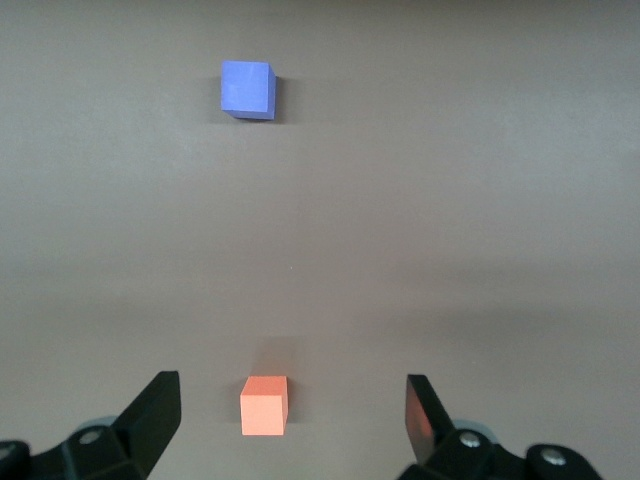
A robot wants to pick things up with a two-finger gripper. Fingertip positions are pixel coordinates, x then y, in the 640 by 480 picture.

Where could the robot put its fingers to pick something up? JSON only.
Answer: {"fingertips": [[219, 92], [281, 93]]}

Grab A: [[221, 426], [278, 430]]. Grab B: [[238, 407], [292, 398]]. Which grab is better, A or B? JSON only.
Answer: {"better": "B", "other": "slips"}

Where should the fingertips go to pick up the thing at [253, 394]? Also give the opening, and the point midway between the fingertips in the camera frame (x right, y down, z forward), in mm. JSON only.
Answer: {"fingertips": [[238, 403], [292, 404]], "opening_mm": 82, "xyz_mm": [-87, 247, 586]}

